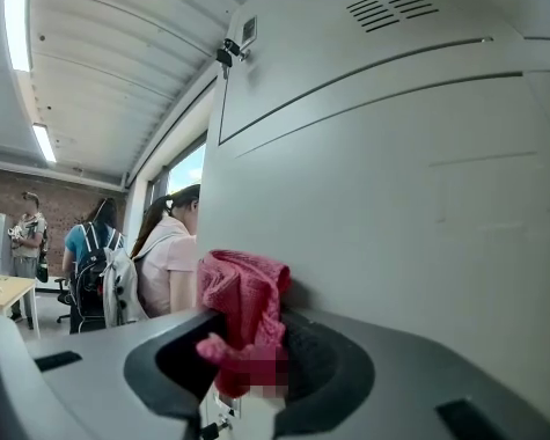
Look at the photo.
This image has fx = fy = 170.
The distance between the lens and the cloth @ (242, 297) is 92 mm.
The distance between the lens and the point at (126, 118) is 1376 mm.
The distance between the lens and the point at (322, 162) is 105 mm.
